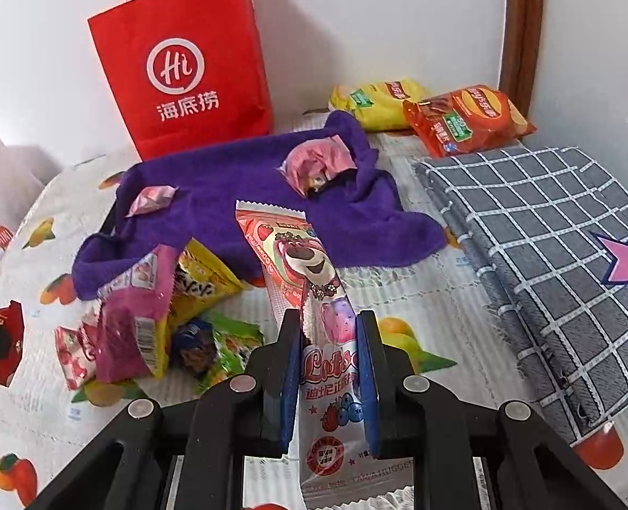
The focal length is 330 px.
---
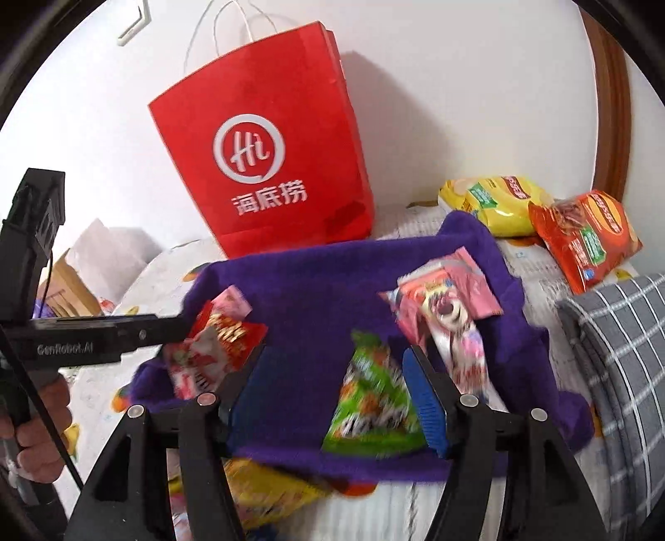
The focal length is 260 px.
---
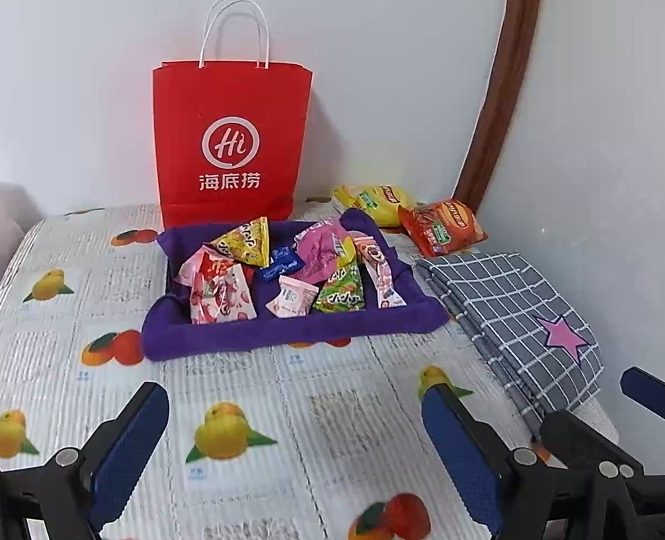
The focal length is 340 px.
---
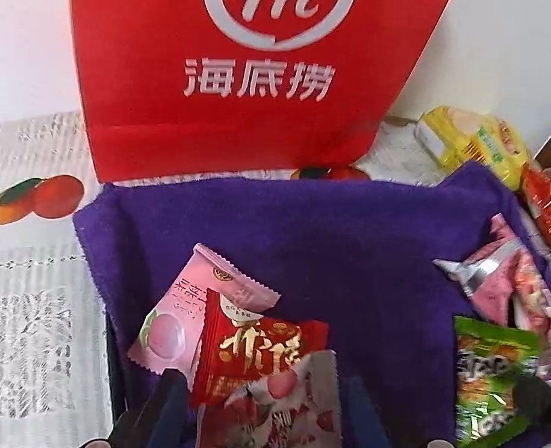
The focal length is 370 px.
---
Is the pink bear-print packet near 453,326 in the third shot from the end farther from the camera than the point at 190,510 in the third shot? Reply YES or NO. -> NO
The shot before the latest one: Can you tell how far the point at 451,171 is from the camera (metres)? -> 0.786
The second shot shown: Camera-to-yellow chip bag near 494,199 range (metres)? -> 0.251
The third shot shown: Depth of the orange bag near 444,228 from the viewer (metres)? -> 0.601
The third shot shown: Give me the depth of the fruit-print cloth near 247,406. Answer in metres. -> 0.304
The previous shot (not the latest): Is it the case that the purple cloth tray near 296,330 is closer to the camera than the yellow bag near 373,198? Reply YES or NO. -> YES
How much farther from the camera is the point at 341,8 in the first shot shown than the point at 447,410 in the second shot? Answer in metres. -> 0.360
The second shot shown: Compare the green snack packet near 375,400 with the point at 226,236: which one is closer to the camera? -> green snack packet near 375,400
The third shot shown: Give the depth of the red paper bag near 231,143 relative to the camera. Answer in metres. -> 0.449
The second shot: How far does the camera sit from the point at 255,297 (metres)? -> 0.279
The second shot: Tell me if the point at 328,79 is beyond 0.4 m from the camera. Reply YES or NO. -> NO
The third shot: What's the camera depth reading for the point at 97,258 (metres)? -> 0.423
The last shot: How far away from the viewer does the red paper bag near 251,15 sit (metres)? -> 0.182
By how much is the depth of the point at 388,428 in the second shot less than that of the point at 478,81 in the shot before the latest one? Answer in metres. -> 0.506
